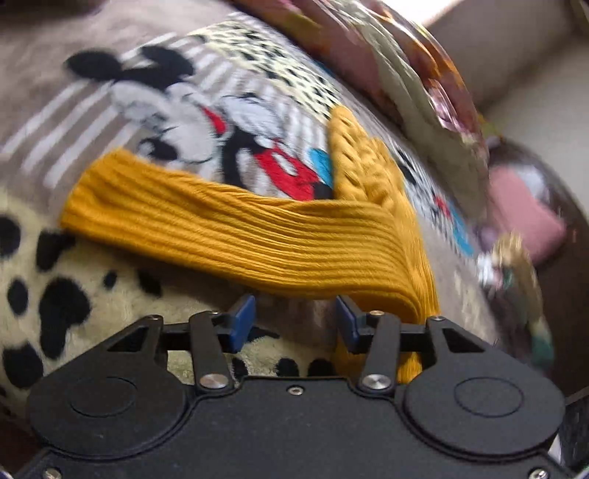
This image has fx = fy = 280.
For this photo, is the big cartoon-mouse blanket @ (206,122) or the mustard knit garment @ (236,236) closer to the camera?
mustard knit garment

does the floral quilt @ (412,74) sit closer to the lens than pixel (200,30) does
No.

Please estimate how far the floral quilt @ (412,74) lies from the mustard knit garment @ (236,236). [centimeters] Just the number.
83

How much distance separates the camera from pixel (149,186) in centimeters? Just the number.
14

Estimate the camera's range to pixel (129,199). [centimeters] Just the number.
13

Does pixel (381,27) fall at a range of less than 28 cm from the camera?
No.

